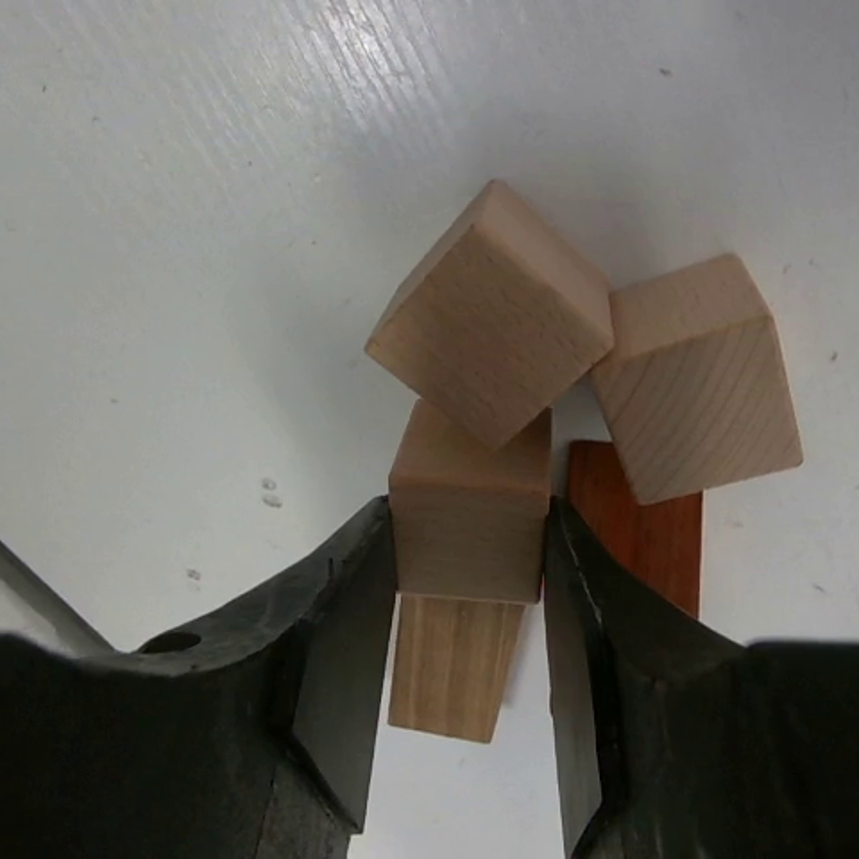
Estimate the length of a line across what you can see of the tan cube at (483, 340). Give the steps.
True span ≈ 3.8 cm
Opposite edges: (430, 401), (568, 244)
Span in pixels = √((568 - 430)² + (401 - 244)²) = 209 px
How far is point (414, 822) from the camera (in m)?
0.248
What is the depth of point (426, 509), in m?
0.130
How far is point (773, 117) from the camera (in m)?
0.118
